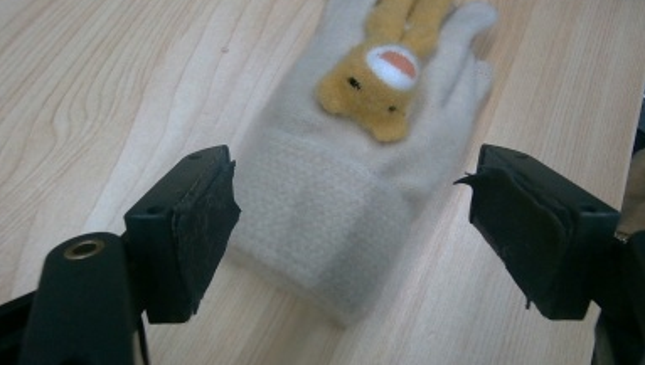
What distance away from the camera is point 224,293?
0.525ft

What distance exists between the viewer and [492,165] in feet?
0.317

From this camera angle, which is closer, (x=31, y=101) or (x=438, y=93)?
(x=438, y=93)

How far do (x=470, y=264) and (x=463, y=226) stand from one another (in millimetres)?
19

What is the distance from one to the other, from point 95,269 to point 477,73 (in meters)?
0.189

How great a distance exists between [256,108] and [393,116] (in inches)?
3.13

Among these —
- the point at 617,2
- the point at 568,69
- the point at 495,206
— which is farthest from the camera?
the point at 617,2

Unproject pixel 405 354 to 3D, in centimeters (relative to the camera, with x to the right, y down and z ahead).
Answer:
(3.6, 7.5, 15.9)

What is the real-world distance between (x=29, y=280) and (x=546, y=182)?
193mm

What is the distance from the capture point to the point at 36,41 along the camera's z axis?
19.2 centimetres

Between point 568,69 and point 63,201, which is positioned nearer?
point 63,201

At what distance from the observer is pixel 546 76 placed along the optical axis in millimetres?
216

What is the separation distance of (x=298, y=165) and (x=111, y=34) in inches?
5.65

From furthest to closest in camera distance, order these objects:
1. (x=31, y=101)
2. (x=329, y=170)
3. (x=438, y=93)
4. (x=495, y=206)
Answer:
1. (x=31, y=101)
2. (x=438, y=93)
3. (x=329, y=170)
4. (x=495, y=206)

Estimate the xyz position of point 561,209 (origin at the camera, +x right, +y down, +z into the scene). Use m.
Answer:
(0.048, 0.005, 0.072)

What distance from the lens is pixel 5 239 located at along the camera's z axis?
15.9cm

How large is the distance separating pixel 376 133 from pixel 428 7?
0.090m

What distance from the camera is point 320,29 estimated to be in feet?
0.670

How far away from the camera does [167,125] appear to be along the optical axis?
18.3 centimetres

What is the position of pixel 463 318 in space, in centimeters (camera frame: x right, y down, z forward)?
(6.5, 6.2, 16.6)

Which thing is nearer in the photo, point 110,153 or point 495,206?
point 495,206

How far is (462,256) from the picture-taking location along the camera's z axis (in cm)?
17.5

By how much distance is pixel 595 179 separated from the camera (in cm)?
19.6
